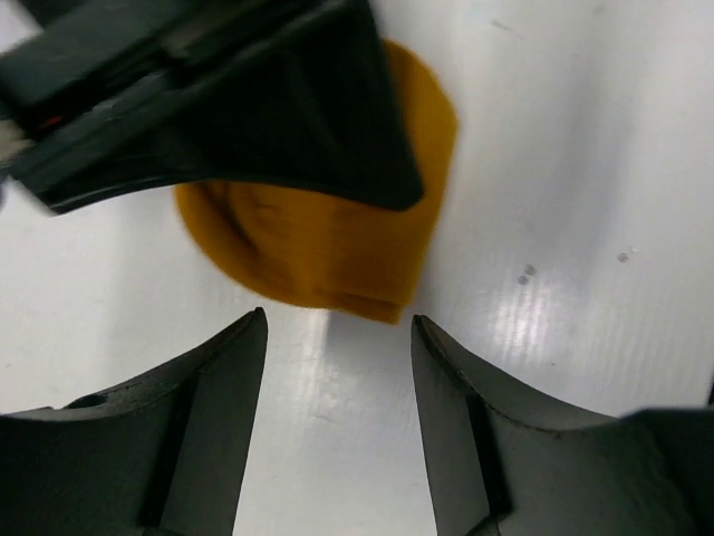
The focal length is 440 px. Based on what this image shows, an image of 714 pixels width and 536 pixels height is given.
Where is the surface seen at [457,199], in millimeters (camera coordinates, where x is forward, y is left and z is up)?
(196, -46, 32)

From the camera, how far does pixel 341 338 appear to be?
0.209 meters

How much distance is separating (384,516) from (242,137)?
0.186 m

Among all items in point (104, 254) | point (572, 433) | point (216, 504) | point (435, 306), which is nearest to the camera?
point (572, 433)

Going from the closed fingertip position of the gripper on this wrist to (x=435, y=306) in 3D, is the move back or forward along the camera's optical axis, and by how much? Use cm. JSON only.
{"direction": "forward", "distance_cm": 5.2}

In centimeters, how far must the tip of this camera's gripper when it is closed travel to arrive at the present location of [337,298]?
3.6

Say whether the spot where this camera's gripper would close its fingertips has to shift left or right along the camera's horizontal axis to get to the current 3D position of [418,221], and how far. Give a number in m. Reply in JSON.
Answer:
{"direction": "right", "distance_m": 0.031}

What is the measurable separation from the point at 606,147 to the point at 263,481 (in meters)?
0.224

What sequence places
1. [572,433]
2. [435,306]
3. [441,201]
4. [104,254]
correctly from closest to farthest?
1. [572,433]
2. [441,201]
3. [435,306]
4. [104,254]

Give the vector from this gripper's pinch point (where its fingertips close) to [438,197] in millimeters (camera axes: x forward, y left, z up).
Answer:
(27, -40, 48)

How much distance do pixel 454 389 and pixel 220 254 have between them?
0.147 meters

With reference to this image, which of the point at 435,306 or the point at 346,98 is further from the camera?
the point at 435,306

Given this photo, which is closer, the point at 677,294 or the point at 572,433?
the point at 572,433

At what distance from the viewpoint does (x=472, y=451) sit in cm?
7.4

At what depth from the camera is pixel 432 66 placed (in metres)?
0.194

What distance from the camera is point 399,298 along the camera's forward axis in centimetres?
17.7

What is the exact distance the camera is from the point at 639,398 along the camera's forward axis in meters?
0.189

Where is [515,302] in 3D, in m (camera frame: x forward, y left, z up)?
(0.195, -0.072, -0.014)

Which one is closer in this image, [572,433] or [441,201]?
[572,433]

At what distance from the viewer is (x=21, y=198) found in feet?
0.758

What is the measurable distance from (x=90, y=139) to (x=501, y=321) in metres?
0.168

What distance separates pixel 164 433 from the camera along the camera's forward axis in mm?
73

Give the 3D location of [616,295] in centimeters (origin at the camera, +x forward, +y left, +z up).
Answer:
(18.8, -11.3, -1.1)

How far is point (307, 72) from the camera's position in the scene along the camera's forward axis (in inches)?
4.87

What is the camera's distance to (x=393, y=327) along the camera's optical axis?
0.205 m

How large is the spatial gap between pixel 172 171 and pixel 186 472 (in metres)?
0.078

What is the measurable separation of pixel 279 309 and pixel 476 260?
9.6cm
